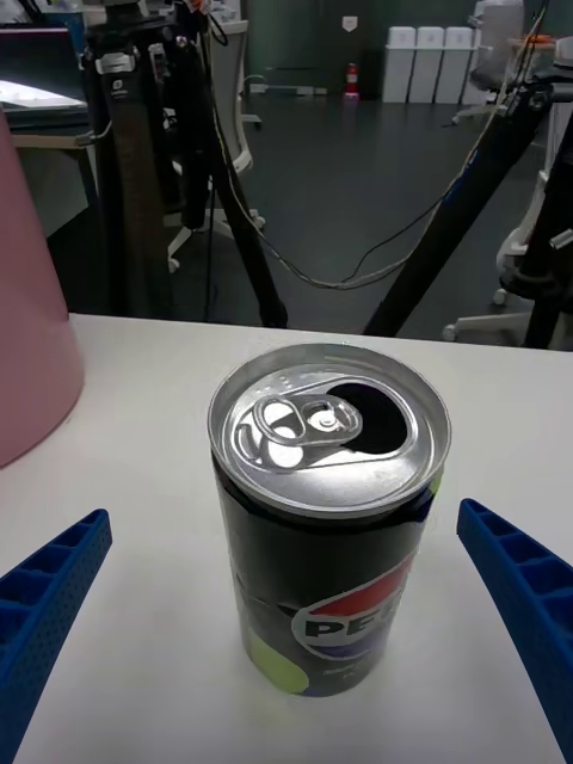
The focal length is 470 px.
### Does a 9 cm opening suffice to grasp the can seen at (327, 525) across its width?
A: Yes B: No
A

